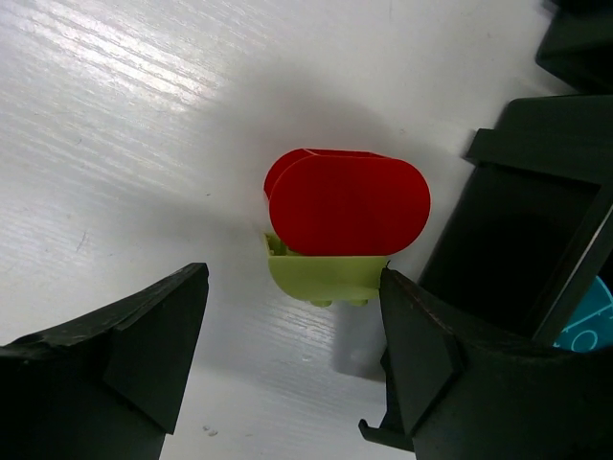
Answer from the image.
From the camera, how far is the spot at (188, 218)? Roughly is fine. It's roughly 16 centimeters from the lens.
Can you estimate how far the spot at (77, 162) is from the spot at (352, 417)? Roughly is fine. Estimated: 19 centimeters.
The spot at (392, 104) is how far from the camera? Roughly is fine. I'd say 17 centimeters.
What's the camera depth reading for the spot at (77, 162)? Roughly is fine. 15 centimeters.
The spot at (352, 417) and the spot at (133, 169): which of them is farther from the lens? I'd go with the spot at (352, 417).
ok so the spot at (469, 30) and the spot at (29, 345), which one is further away from the camera in this shot It would be the spot at (469, 30).
